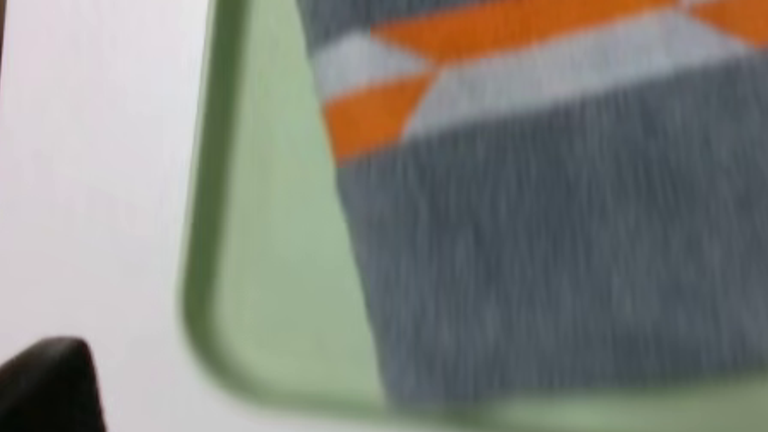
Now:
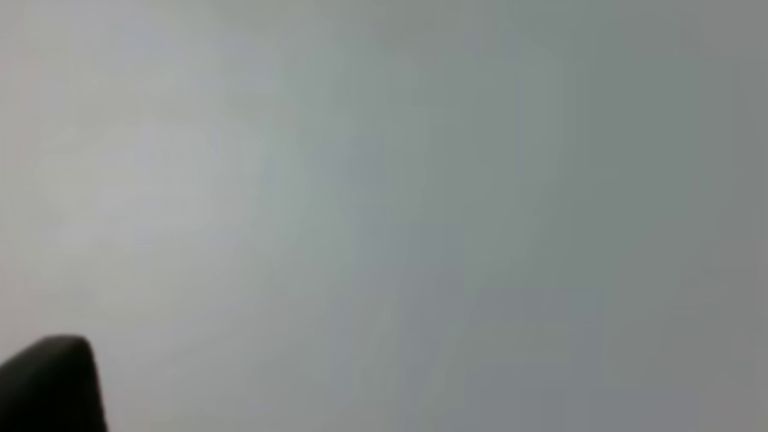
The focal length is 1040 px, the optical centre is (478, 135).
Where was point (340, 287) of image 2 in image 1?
out of view
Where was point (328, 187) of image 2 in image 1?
out of view
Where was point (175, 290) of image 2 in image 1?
out of view
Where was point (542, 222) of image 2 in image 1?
out of view
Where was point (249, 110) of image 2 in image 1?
out of view
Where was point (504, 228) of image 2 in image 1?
out of view
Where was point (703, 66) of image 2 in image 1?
out of view
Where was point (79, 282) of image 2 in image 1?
out of view
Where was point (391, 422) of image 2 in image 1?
out of view
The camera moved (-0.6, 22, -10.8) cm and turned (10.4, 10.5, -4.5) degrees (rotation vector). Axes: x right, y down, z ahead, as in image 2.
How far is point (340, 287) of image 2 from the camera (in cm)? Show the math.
In image 1: out of view, so can't triangulate
Depth ≈ 29.8 cm
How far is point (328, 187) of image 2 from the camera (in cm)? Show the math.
In image 1: out of view, so can't triangulate
Depth ≈ 30.9 cm
